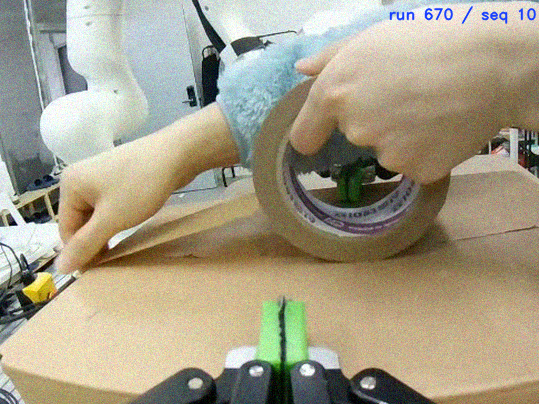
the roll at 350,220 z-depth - 244 mm
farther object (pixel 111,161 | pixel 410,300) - pixel 111,161
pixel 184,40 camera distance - 3613 mm
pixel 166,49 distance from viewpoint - 3666 mm
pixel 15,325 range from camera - 662 mm
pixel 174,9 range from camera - 3526 mm
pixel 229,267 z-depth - 243 mm
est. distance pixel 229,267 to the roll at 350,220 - 80 mm
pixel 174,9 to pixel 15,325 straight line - 3616 mm
